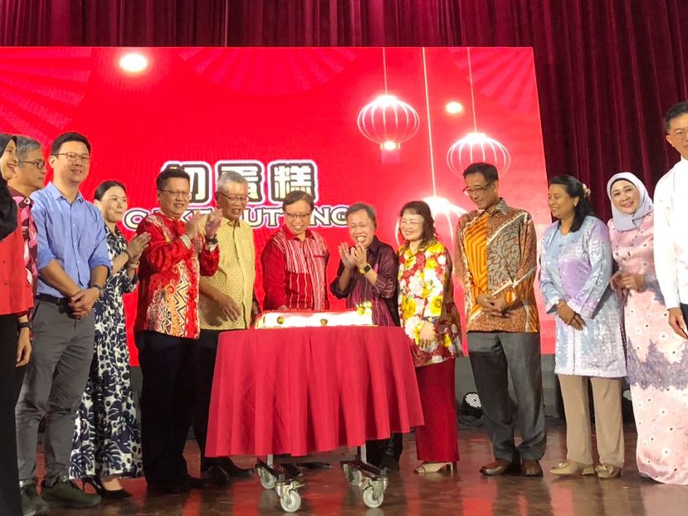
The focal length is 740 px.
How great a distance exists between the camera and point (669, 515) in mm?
2403

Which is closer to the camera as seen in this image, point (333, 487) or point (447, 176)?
point (333, 487)

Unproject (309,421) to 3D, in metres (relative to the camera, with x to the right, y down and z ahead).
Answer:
(-0.13, 0.61, 2.76)

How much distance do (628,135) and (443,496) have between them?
4.55m

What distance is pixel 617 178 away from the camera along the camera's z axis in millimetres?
3296

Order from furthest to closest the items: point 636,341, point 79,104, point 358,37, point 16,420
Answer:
point 358,37 > point 79,104 > point 636,341 > point 16,420

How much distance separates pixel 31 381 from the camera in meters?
2.73

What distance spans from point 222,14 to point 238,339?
4.21 meters

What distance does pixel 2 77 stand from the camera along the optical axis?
17.8 feet

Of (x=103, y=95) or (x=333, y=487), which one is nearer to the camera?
(x=333, y=487)

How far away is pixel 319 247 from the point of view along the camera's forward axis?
3756mm

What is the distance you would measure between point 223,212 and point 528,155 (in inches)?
111

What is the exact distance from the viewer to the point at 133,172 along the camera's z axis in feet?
17.6

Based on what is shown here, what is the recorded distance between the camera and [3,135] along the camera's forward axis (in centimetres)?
230

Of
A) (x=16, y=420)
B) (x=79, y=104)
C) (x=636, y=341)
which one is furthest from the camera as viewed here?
(x=79, y=104)

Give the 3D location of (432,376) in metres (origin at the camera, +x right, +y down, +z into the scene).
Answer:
(0.42, 0.56, 3.52)

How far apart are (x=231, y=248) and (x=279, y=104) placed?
7.17 feet

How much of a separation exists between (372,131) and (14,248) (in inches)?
139

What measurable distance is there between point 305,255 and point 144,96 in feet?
8.20

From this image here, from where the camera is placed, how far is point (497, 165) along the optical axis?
5554mm

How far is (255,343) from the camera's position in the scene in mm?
2789

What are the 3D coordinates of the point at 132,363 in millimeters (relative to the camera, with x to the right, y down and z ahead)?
(-1526, 764, 5367)

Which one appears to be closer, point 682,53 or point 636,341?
point 636,341
